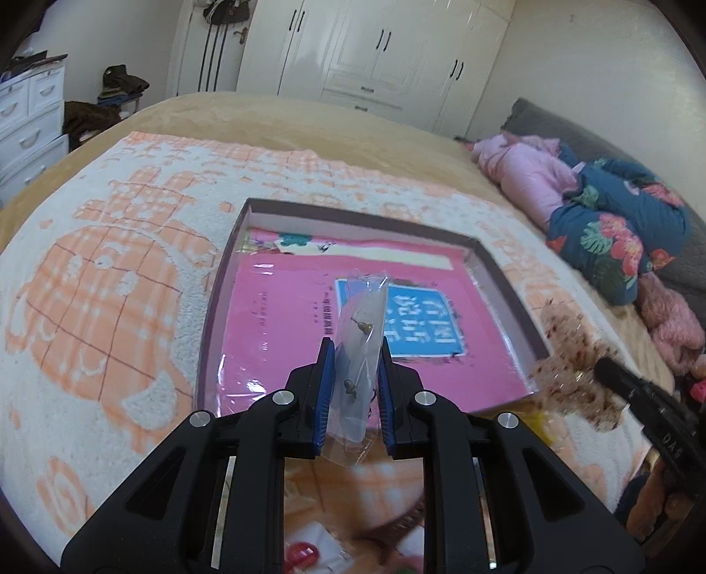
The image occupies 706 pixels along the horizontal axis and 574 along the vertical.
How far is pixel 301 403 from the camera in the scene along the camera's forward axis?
7.5 centimetres

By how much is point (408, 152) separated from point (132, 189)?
0.800 meters

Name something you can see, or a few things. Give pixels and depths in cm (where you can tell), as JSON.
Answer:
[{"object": "small clear plastic bag", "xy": [362, 309]}, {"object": "pink book", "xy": [287, 318], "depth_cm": 21.5}, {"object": "shallow dark-rimmed box", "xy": [353, 216], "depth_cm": 30.1}]

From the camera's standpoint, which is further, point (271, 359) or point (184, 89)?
point (184, 89)

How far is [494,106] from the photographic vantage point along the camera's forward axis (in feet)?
6.677

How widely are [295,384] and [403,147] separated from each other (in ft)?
3.168

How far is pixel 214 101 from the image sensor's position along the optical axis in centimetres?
84.7

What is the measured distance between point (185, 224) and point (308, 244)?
5.67 inches

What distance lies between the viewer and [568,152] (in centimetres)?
106.3

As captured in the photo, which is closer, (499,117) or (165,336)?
(165,336)

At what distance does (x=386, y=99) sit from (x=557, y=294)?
2.496 m

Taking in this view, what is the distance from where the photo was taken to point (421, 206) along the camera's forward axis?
1.469 feet

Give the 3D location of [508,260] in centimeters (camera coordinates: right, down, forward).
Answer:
(26.9, -3.6, 41.4)

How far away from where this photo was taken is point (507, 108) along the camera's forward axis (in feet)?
6.167

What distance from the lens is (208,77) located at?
2011 mm

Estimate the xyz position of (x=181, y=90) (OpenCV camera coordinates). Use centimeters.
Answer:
(-191.8, -214.3, 202.2)

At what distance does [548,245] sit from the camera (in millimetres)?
610

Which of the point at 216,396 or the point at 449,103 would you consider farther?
the point at 449,103
